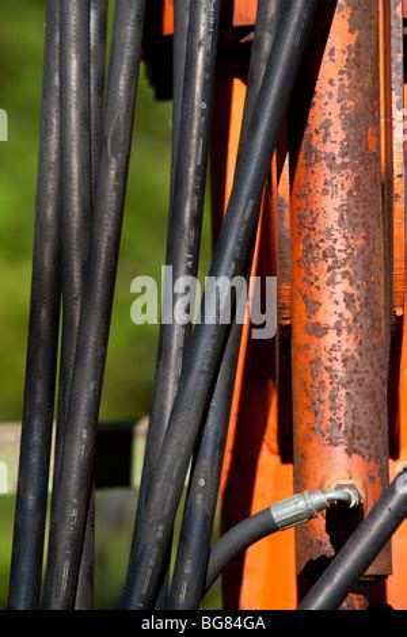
Prompt: Give the depth of the silver metal hose fitting at (309, 506) relative to the camera.
A) 0.78m
B) 1.30m
Response: B)

Prompt: Please compute the straight-line distance between the hydraulic hose with fitting at (273, 525) and the silver metal hose fitting at (309, 506).
A) 0.05m
B) 0.13m
C) 0.08m
D) 0.03m
Response: D)

Prompt: Give me the range from the camera to the black hydraulic hose at (204, 488).
A) 2.19m
B) 0.79m
C) 0.48m
D) 1.32m
Response: D)

Prompt: How far into the scene is the hydraulic hose with fitting at (273, 525), counting from the camera?
A) 0.33m
B) 0.66m
C) 1.30m
Response: C)

Prompt: Could you work out the distance between the black hydraulic hose at (204, 488) and the spot at pixel (243, 2)?
A) 0.40m
B) 0.59m
Response: A)

Prompt: Please tell me the depth of the spot at pixel (201, 94) as seen from the camera.
A) 1.35m
B) 2.19m
C) 3.55m
Response: A)

